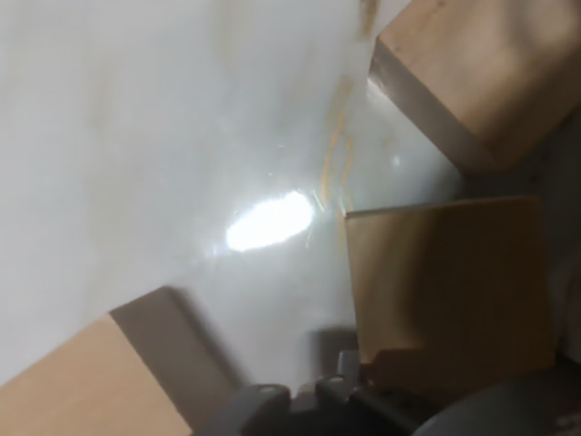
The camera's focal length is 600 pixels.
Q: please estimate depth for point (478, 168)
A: 20.8 centimeters
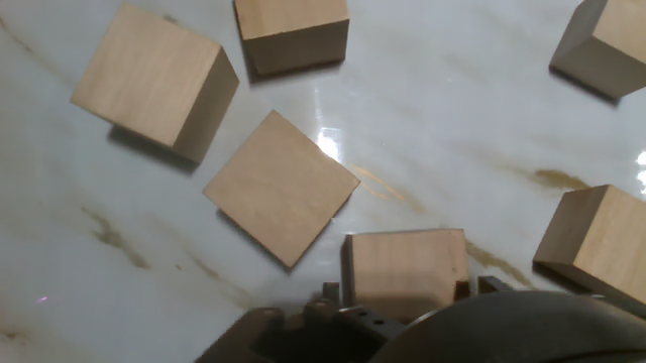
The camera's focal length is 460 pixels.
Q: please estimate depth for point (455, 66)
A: 30.6 centimeters
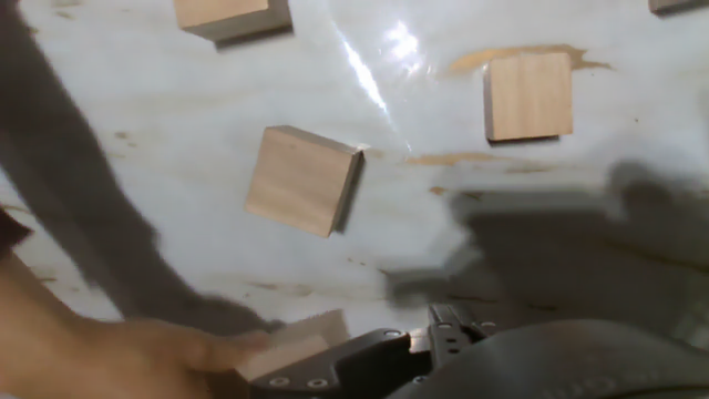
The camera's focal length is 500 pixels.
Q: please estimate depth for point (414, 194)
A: 38.0 centimeters
